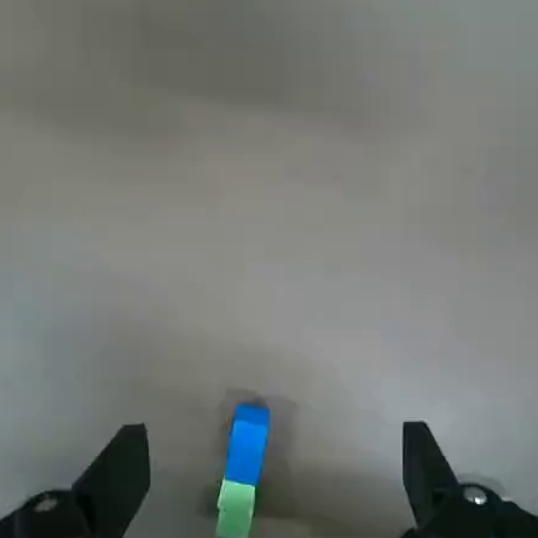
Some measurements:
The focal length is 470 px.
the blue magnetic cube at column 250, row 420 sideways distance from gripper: left by 0.021 metres
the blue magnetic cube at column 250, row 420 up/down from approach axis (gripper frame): down by 0.042 metres
